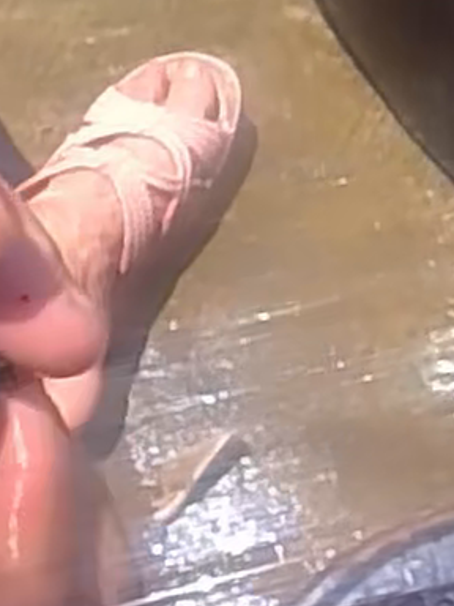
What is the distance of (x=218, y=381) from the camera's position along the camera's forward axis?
0.622 metres

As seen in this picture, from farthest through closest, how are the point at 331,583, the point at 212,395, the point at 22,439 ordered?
the point at 212,395 → the point at 331,583 → the point at 22,439

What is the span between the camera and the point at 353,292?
63.7 centimetres

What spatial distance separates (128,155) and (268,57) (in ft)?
0.458

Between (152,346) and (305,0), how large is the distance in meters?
0.237

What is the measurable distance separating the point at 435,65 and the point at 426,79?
0.050 ft

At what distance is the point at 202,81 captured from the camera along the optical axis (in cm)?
62.4

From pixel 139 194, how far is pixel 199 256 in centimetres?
7.0

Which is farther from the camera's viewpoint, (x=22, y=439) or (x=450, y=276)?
(x=450, y=276)

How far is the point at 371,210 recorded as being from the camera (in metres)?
0.652

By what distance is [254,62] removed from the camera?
69.1cm

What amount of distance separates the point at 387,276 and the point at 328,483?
0.113 m

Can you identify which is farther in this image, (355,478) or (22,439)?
(355,478)

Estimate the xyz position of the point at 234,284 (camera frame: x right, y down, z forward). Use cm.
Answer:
(0.4, -1.0, 64.1)

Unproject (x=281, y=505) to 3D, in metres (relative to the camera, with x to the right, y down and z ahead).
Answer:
(0.026, 0.096, 0.598)

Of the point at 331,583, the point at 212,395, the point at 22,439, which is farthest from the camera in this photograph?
the point at 212,395

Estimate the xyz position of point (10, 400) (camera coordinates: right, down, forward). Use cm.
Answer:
(-3.6, 1.6, 20.1)

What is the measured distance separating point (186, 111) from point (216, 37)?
0.343 ft

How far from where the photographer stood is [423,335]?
24.60 inches

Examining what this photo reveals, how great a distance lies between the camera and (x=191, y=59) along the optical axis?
0.636 meters

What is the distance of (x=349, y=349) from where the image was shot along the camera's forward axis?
62.6 centimetres

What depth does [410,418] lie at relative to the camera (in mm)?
611
